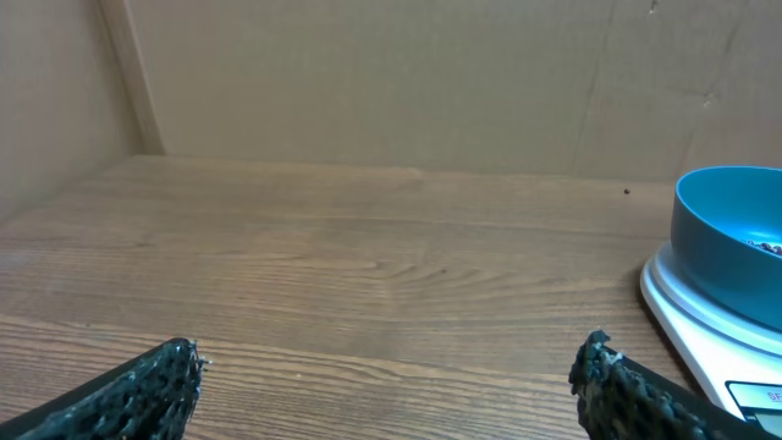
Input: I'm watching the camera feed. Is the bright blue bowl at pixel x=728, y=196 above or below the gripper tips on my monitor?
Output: above
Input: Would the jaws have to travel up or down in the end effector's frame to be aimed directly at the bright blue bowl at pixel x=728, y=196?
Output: down
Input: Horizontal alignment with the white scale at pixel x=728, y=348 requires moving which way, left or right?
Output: right
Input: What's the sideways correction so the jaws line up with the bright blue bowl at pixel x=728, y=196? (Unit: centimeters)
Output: right: 30.7 centimeters
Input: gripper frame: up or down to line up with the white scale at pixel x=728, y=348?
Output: down
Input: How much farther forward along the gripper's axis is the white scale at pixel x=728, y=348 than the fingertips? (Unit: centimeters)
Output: 14.1 centimeters
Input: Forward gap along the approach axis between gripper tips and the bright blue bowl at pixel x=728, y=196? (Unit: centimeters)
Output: 26.2 centimeters
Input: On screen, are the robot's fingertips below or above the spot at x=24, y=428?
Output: above
